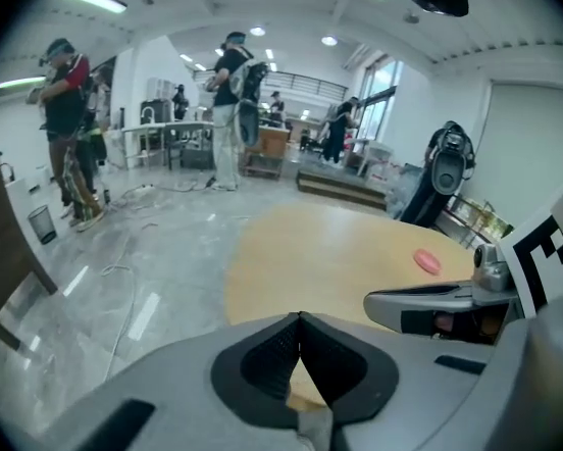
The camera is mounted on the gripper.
From the surface at [188, 199], how far is the surface at [304, 211]? Report lengths in centimeters. A rough figure will do. 139 cm
70 cm: is the surface at [342, 258] farther than that from the camera? no
What is the depth value of the surface at [255, 172]? Report lengths in centimeters. A rough figure will do. 245 cm
Estimate how far from the lens the surface at [397, 224] is. Report lengths in centimeters. A rough figure will do. 47 cm
At what distance from the camera does the surface at [243, 131] appear? Report lengths in centimeters. A rough figure will do. 134 cm
